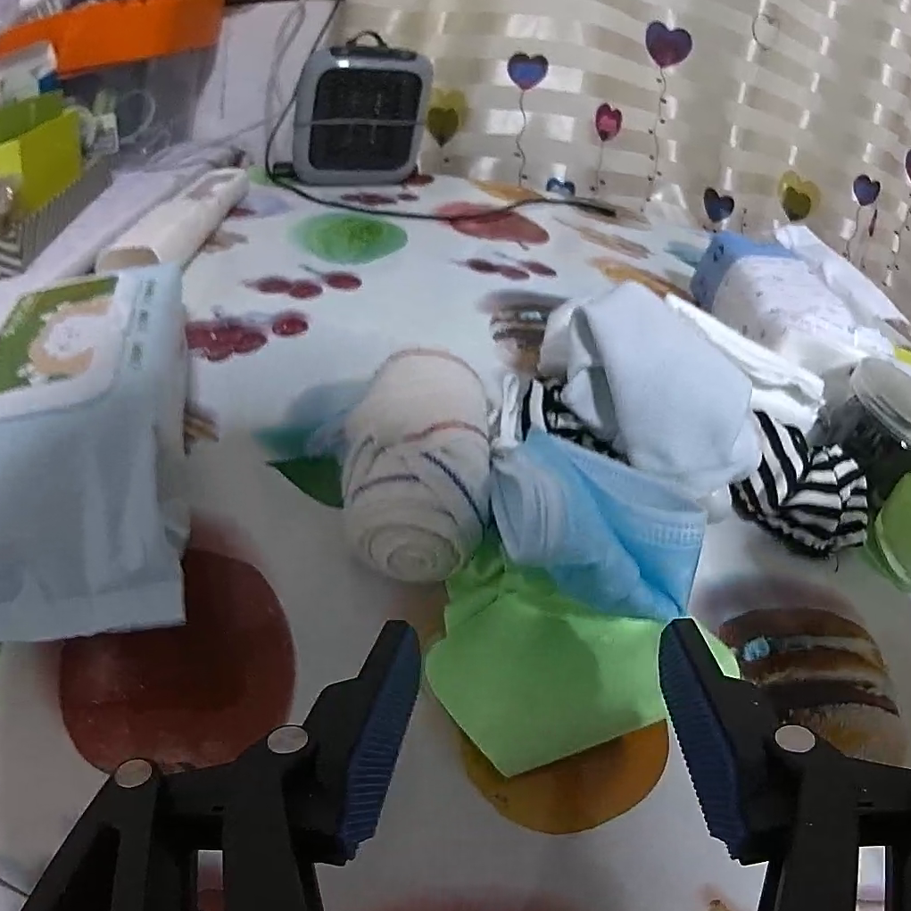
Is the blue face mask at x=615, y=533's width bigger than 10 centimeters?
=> no
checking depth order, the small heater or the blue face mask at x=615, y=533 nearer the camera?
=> the blue face mask
